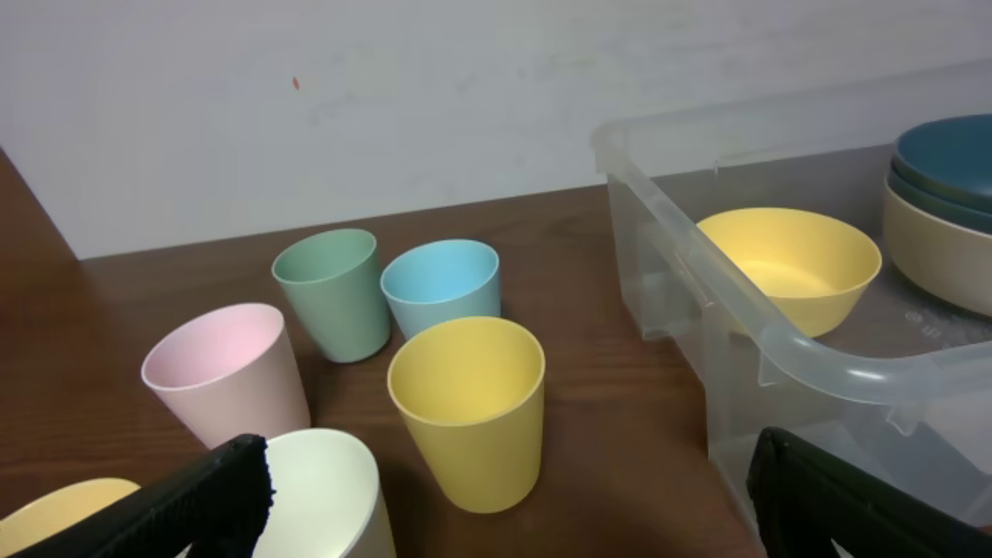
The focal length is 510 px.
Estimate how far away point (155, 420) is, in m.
0.361
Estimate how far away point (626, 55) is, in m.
0.516
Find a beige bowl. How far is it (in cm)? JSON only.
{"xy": [941, 253], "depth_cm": 30.5}
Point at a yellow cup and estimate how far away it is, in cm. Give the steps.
Pixel: (467, 371)
Endpoints: (461, 507), (468, 318)
Size in pixels = sqrt((468 - 461)**2 + (507 - 318)**2) = 189 px
Real size ~ 9.9 cm
Depth = focal length * real size / size in pixels = 510 * 9.9 / 189 = 26.7 cm
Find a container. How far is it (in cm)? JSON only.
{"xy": [876, 388], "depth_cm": 14.1}
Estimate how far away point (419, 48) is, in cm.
51.0
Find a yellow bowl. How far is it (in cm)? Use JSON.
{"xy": [800, 253], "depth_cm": 36.6}
